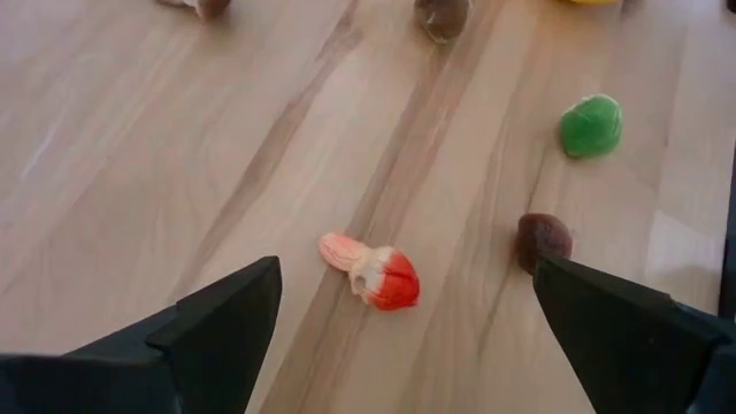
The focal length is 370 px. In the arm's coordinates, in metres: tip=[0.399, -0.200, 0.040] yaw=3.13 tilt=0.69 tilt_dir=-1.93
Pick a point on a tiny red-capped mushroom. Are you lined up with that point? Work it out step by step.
Tiny red-capped mushroom: at (382, 274)
Where the gripper would land if it went straight down: (380, 283)
Offset right in the image ≈ 0.000 m
Offset up in the image ≈ 0.004 m
Image right, in the arm's axes = (cos(yaw), sin(yaw)) = (cos(3.13), sin(3.13)) = (-1.000, 0.012)
Image up, in the arm's axes = (-sin(yaw), cos(yaw)) = (-0.012, -1.000)
Move = offset right * image right + offset up * image up = 0.000 * (-1.000, 0.012) + 0.004 * (-0.012, -1.000) = (0.000, -0.004) m
New position = tip + move = (0.399, -0.200) + (0.000, -0.004) = (0.399, -0.204) m
Distance to move = sqrt(0.000^2 + (-0.004)^2) = 0.004 m
Lined up (within 0.02 m)? 0.004 < 0.02, so yes
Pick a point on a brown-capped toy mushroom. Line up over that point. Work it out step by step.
Brown-capped toy mushroom: at (443, 22)
Where the gripper would land if it went straight down: (380, 283)
Offset right in the image ≈ 0.033 m
Offset up in the image ≈ 0.125 m
Image right, in the arm's axes = (cos(yaw), sin(yaw)) = (cos(3.13), sin(3.13)) = (-1.000, 0.012)
Image up, in the arm's axes = (-sin(yaw), cos(yaw)) = (-0.012, -1.000)
Move = offset right * image right + offset up * image up = 0.033 * (-1.000, 0.012) + 0.125 * (-0.012, -1.000) = (-0.035, -0.125) m
New position = tip + move = (0.399, -0.200) + (-0.035, -0.125) = (0.364, -0.325) m
Distance to move = sqrt((-0.035)^2 + (-0.125)^2) = 0.130 m
Lined up already (within 0.02 m)? 0.130 >= 0.02, so no
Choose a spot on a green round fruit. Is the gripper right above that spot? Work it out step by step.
Green round fruit: at (591, 120)
Where the gripper would land if it went straight down: (380, 283)
Offset right in the image ≈ 0.104 m
Offset up in the image ≈ 0.079 m
Image right, in the arm's axes = (cos(yaw), sin(yaw)) = (cos(3.13), sin(3.13)) = (-1.000, 0.012)
Image up, in the arm's axes = (-sin(yaw), cos(yaw)) = (-0.012, -1.000)
Move = offset right * image right + offset up * image up = 0.104 * (-1.000, 0.012) + 0.079 * (-0.012, -1.000) = (-0.105, -0.078) m
New position = tip + move = (0.399, -0.200) + (-0.105, -0.078) = (0.294, -0.278) m
Distance to move = sqrt((-0.105)^2 + (-0.078)^2) = 0.131 m
Lined up (within 0.02 m)? 0.131 >= 0.02, so no
